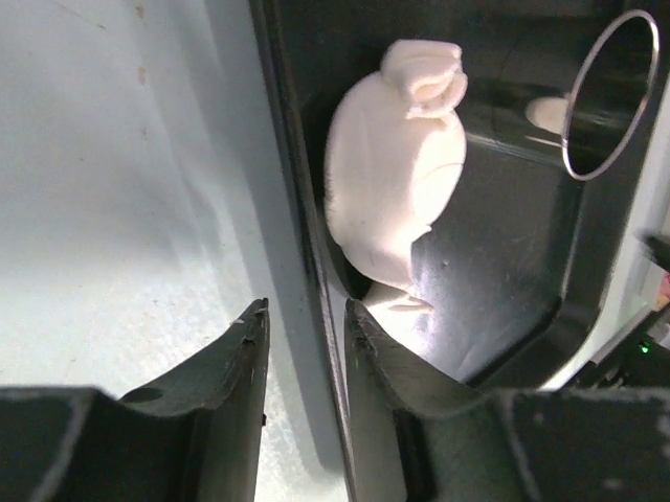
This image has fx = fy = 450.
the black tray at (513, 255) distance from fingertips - 17.6 centimetres
